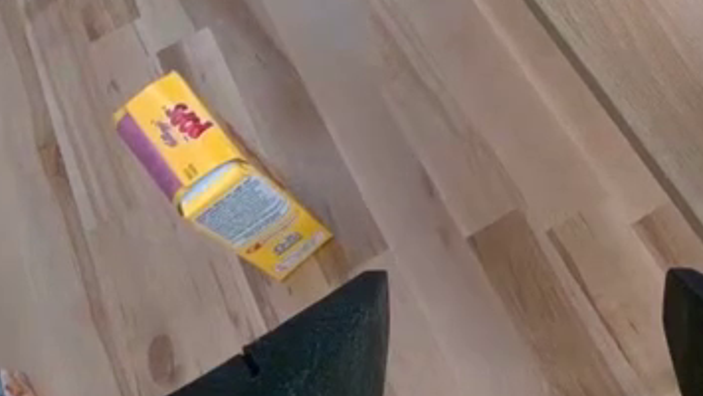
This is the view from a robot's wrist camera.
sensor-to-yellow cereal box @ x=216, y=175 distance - 30.9 centimeters
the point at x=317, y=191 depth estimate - 43.5 centimeters
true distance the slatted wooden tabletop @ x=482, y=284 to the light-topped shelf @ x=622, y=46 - 17.7 centimeters
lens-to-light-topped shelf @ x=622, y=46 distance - 24.9 centimeters
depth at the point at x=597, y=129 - 39.3 centimeters
